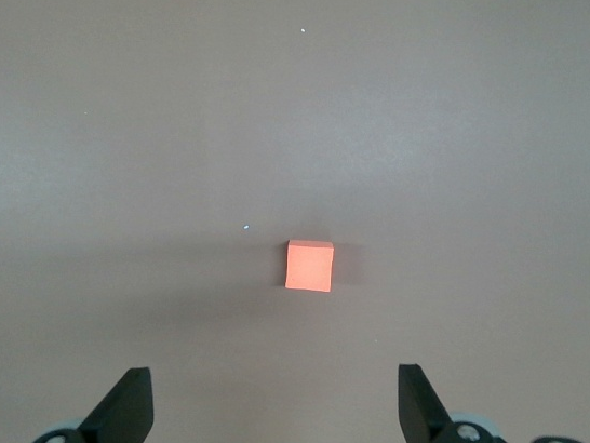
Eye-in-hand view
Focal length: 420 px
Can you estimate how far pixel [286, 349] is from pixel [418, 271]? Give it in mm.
234 mm.
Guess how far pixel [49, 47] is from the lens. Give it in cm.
61.6 cm.
